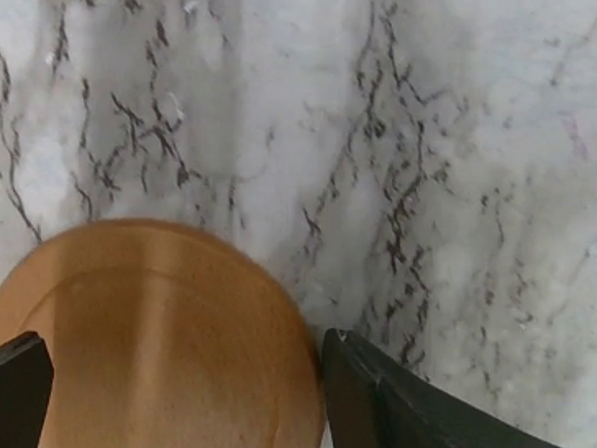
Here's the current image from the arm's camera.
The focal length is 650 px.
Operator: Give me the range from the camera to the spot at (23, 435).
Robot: 0.119 m
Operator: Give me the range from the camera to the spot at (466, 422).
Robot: 0.092 m
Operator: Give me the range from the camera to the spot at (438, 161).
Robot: 0.143 m
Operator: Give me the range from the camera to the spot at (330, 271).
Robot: 0.150 m
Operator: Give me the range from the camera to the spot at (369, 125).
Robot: 0.142 m
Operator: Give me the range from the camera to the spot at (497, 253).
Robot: 0.146 m
